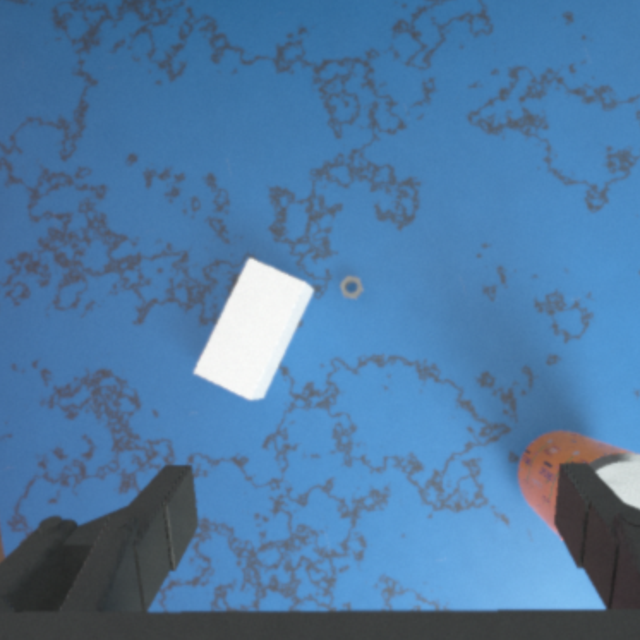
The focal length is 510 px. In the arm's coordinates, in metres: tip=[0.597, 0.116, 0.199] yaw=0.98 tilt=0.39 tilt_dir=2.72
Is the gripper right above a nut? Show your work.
Nut: at (350, 280)
Going straight down, the gripper lands at: (397, 420)
Error right in the image ≈ -0.037 m
Error up in the image ≈ 0.110 m
Image right, in the arm's axes = (cos(yaw), sin(yaw)) = (cos(0.98), sin(0.98)) = (0.557, 0.830)
Image up, in the arm's axes = (-sin(yaw), cos(yaw)) = (-0.830, 0.557)
Move = error right × image right + error up × image up = -0.037 × (0.557, 0.830) + 0.110 × (-0.830, 0.557) = (-0.112, 0.031) m
Target = tip + move = (0.597, 0.116) + (-0.112, 0.031) = (0.485, 0.147) m
Length of the move = √((-0.112)² + 0.031²) = 0.116 m
Lined up (within 0.02 m)? 0.116 ≥ 0.02, so no
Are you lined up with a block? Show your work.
Block: at (254, 330)
Going straight down, the gripper lands at: (397, 420)
Error right in the image ≈ -0.105 m
Error up in the image ≈ 0.069 m
Image right, in the arm's axes = (cos(yaw), sin(yaw)) = (cos(0.98), sin(0.98)) = (0.557, 0.830)
Image up, in the arm's axes = (-sin(yaw), cos(yaw)) = (-0.830, 0.557)
Move = error right × image right + error up × image up = -0.105 × (0.557, 0.830) + 0.069 × (-0.830, 0.557) = (-0.116, -0.049) m
Target = tip + move = (0.597, 0.116) + (-0.116, -0.049) = (0.481, 0.067) m
Length of the move = √((-0.116)² + (-0.049)²) = 0.126 m
Lined up (within 0.02 m)? 0.126 ≥ 0.02, so no
